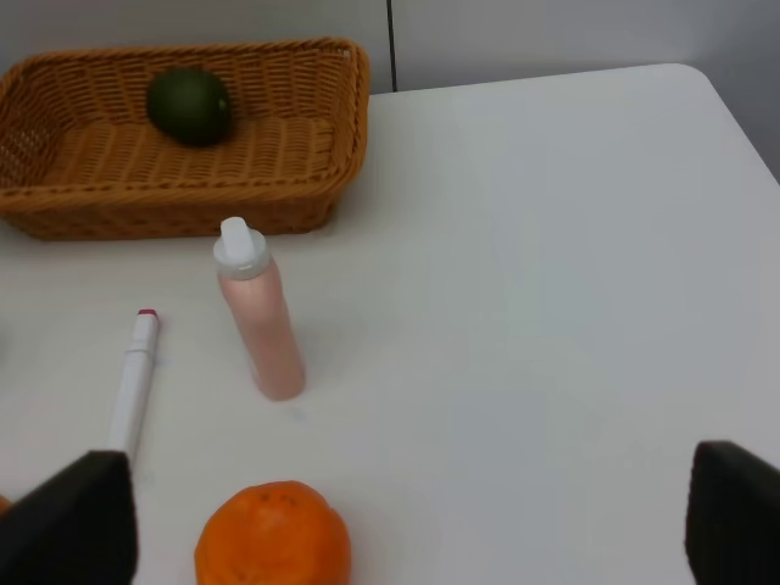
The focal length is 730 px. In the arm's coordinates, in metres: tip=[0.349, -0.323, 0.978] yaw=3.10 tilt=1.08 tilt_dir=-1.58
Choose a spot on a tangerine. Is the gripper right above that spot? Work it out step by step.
Tangerine: at (272, 534)
Going straight down, the gripper lands: below the image
Error right in the image: about -0.071 m
Error up in the image: about 0.079 m
Image right, in the arm's axes = (cos(yaw), sin(yaw)) = (cos(3.10), sin(3.10)) = (-0.999, 0.042)
Image up, in the arm's axes = (-sin(yaw), cos(yaw)) = (-0.042, -0.999)
Move = error right * image right + error up * image up = -0.071 * (-0.999, 0.042) + 0.079 * (-0.042, -0.999) = (0.068, -0.082) m
New position = tip + move = (0.349, -0.323) + (0.068, -0.082) = (0.417, -0.405) m
Length of the move = sqrt(0.068^2 + (-0.082)^2) = 0.107 m
Lined up (within 0.02 m)? 0.107 >= 0.02, so no
